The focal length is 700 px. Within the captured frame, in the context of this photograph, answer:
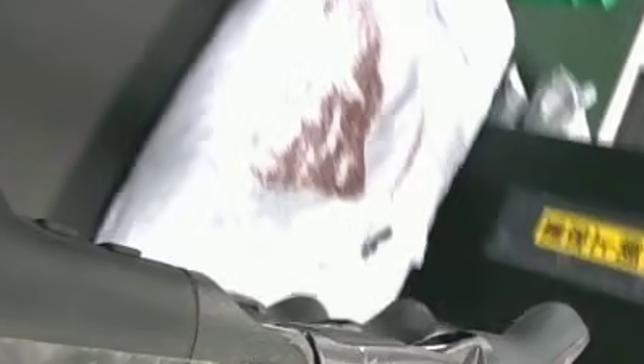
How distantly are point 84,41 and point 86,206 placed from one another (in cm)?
7.3

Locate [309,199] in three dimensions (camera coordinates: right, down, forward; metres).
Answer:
(-0.005, 0.009, 0.359)

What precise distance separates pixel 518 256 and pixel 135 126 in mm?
230

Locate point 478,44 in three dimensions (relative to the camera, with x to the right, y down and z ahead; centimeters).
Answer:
(10.3, -9.1, 44.9)

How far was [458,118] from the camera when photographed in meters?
0.44

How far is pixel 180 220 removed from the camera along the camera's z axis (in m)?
0.32

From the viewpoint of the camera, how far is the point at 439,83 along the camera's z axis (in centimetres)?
42.2

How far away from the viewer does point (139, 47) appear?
331 millimetres

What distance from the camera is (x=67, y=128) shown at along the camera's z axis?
0.31 meters

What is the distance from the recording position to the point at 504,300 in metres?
0.41

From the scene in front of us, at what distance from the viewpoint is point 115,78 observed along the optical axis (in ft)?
1.07

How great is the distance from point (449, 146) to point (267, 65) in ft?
0.49

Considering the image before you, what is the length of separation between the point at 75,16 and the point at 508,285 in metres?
0.27

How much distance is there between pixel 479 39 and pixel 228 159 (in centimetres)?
20.9

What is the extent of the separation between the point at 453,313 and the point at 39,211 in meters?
0.23

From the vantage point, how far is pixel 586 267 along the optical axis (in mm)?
389

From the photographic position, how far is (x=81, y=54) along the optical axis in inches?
12.26

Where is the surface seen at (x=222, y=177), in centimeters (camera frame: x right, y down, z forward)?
(-4.4, -0.3, 32.6)
